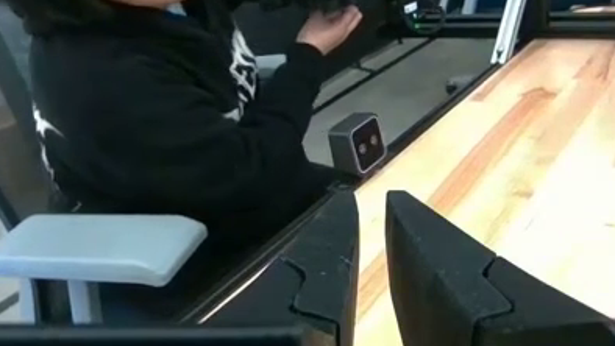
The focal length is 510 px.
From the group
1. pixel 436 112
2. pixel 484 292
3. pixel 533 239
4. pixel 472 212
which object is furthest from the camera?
pixel 436 112

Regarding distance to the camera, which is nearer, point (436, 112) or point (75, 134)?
point (75, 134)

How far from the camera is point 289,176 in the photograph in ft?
1.71

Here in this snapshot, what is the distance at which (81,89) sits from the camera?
48.3 centimetres

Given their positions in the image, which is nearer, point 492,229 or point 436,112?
point 492,229

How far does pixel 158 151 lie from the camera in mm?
486

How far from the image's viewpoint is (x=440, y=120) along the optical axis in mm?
556

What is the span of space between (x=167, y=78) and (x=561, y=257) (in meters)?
0.38

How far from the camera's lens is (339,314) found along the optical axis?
62mm

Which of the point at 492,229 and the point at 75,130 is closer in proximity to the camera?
the point at 492,229

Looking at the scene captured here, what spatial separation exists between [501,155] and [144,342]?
1.545 feet

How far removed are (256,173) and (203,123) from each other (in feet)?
0.23

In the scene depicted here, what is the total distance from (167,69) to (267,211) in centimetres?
17.4

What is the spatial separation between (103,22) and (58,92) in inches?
3.23

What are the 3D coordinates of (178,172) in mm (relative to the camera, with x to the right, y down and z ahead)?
(-121, -2, 489)

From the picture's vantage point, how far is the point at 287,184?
0.52m

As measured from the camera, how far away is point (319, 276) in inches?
2.72

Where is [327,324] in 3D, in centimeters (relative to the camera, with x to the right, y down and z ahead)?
(0.2, 1.7, 5.8)

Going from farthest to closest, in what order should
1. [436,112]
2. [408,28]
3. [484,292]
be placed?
1. [408,28]
2. [436,112]
3. [484,292]

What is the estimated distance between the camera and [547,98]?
546mm

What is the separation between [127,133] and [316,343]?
47.9cm

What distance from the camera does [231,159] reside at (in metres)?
0.50

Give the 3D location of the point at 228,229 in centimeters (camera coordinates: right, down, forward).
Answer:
(-7.7, 5.5, 51.0)
